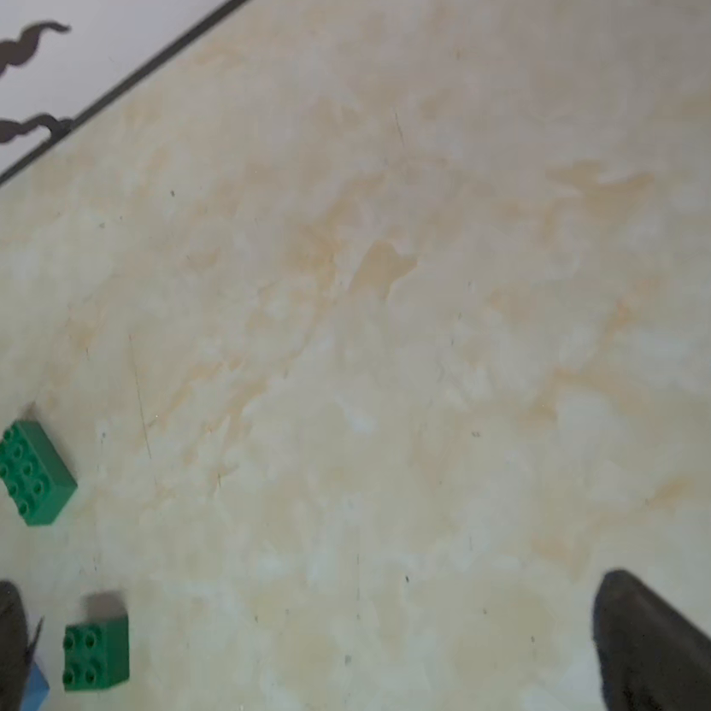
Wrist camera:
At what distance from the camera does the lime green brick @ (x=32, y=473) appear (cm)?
about 38.4 cm
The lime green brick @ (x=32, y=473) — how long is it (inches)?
about 2.6 in
